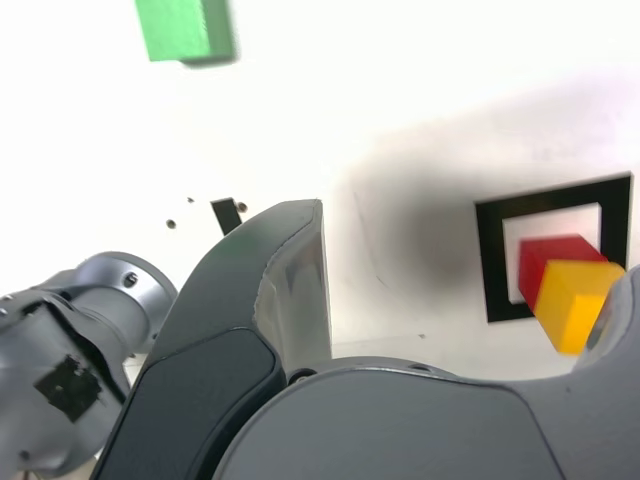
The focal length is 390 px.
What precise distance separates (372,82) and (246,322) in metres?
0.215

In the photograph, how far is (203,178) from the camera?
11.64 inches

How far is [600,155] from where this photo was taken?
0.248 meters

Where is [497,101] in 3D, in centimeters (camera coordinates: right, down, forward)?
(11.3, -8.7, 24.3)

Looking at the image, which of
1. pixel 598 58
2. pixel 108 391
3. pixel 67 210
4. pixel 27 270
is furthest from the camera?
pixel 27 270

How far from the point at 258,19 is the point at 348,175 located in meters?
0.115

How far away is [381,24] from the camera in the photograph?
0.234 m

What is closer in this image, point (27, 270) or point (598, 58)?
point (598, 58)

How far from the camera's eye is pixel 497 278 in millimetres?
295

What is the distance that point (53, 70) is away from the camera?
0.276 m

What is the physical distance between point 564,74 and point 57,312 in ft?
1.181

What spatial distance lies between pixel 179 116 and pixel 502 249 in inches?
9.95

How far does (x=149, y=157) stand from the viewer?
11.61 inches

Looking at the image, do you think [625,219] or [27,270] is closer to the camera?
[625,219]

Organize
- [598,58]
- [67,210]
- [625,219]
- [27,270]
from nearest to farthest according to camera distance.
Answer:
[598,58] → [625,219] → [67,210] → [27,270]

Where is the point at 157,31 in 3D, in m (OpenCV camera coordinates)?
(-0.089, -0.117, 0.216)

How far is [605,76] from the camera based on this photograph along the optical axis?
0.229m

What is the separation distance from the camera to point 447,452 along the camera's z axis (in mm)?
50

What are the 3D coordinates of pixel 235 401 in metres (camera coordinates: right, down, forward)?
(-0.013, 0.026, 0.062)

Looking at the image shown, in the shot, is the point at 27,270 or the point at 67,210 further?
the point at 27,270

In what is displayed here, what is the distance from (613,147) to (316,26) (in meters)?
0.202

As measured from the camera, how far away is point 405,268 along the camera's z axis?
303mm

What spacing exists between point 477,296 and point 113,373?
28.4 cm
